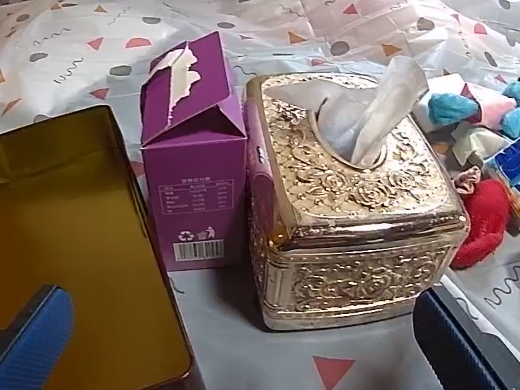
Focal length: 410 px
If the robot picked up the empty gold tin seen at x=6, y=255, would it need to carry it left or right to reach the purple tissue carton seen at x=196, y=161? right
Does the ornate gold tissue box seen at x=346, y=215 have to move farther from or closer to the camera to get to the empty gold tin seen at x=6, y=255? farther
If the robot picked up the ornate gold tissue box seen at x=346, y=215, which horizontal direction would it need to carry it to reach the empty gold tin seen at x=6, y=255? left
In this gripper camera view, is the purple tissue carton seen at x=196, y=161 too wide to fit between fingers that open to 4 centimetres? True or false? true
